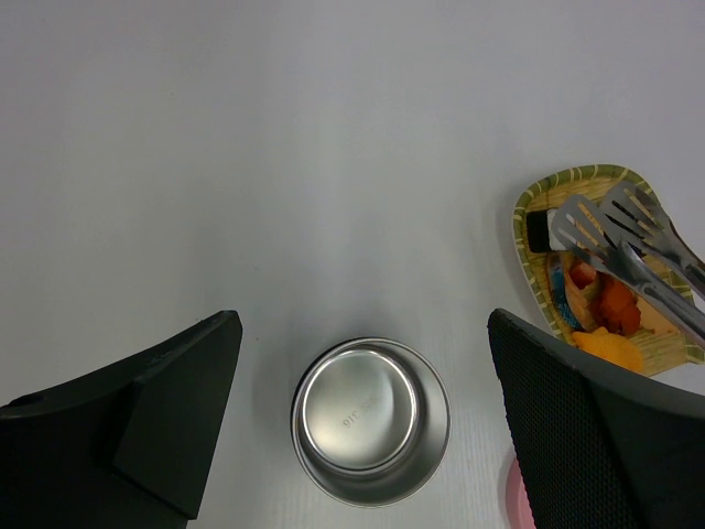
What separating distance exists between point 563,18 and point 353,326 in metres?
0.43

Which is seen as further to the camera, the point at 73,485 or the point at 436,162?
the point at 436,162

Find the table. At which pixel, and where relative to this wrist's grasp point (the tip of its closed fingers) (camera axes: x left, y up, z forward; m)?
[277,132], offset (0.078, 0.144, 0.257)

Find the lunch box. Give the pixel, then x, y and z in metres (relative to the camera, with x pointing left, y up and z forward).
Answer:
[370,420], at (-0.011, -0.130, 0.361)

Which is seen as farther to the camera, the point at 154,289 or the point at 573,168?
the point at 573,168

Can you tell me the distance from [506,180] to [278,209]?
9.06 inches

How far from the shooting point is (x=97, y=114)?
384 millimetres

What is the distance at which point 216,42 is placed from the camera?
1.363 ft

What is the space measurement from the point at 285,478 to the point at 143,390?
299 mm

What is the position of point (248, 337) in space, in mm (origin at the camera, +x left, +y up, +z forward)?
(93, -62, 366)

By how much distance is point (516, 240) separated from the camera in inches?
15.28

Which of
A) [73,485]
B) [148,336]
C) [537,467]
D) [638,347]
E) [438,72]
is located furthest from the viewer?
[438,72]

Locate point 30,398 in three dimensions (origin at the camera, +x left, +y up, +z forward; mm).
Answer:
(61, -25, 79)

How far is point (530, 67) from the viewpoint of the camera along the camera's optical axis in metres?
0.47

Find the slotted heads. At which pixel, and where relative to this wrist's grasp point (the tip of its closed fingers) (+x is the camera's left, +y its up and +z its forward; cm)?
(581, 228), offset (-19.5, 5.1, 22.7)

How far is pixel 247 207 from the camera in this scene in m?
0.39

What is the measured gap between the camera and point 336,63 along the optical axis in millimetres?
432

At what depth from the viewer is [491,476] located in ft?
1.24

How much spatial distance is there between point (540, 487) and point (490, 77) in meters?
0.45

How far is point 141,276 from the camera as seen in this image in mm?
362
